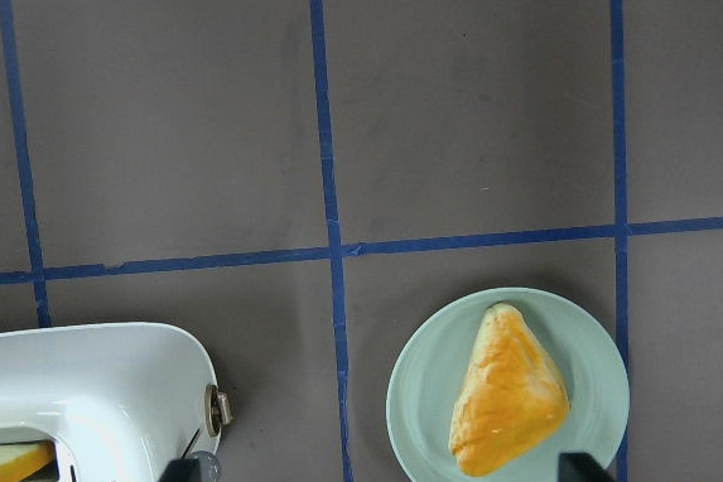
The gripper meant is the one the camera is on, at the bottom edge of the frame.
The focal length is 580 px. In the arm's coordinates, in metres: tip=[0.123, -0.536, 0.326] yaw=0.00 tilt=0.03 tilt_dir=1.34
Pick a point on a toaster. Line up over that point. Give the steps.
Toaster: pixel (125, 400)
Going straight down, the gripper lands at: (345, 300)
Offset right in the image ≈ -0.134 m
Offset up in the image ≈ -0.036 m
Image right, in the arm's axes = (cos(yaw), sin(yaw)) = (cos(0.00), sin(0.00)) = (1.000, 0.000)
Image up, in the arm's axes = (-sin(yaw), cos(yaw)) = (0.000, 1.000)
Move = offset right · image right + offset up · image up = -0.134 · (1.000, 0.000) + (-0.036) · (0.000, 1.000) = (-0.134, -0.036) m
Target = tip + move = (0.123, -0.536) + (-0.134, -0.036) = (-0.011, -0.572) m
Distance to move = √((-0.134)² + (-0.036)²) = 0.139 m
Lined up already (within 0.02 m)? 0.139 ≥ 0.02, so no
